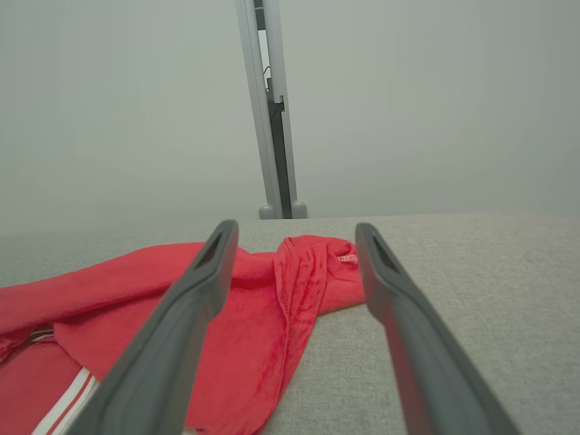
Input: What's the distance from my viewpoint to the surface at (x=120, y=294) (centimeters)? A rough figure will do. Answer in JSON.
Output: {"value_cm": 24}
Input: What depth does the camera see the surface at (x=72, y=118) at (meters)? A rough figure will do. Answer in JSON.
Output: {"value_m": 0.74}
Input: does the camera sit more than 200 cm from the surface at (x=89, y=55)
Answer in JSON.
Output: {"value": false}
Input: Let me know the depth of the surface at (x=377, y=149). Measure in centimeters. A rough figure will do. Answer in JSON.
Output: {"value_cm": 70}
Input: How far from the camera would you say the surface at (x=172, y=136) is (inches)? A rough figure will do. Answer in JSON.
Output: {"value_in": 29}
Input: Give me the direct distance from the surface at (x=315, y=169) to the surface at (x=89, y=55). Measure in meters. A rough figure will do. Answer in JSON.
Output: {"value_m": 0.56}
